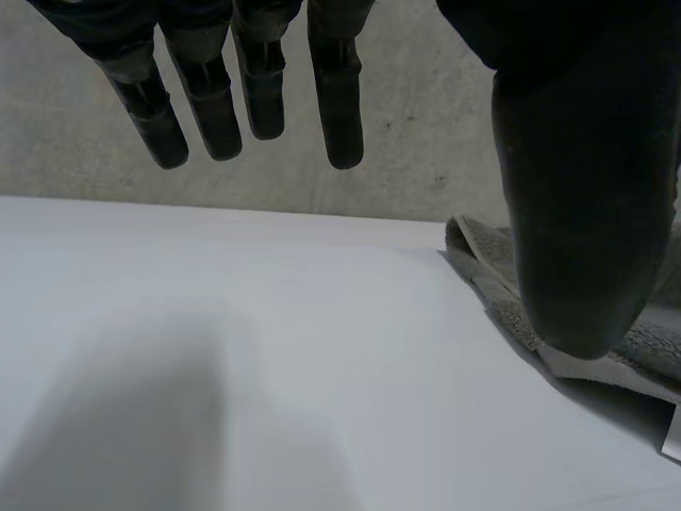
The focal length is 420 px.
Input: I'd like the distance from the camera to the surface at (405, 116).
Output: Approximately 661 mm.
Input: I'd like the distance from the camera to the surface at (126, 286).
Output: Approximately 370 mm.
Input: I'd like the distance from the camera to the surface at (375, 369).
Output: Approximately 311 mm.
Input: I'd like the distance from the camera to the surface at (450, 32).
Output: Approximately 635 mm.
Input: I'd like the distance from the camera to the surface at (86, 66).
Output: Approximately 522 mm.
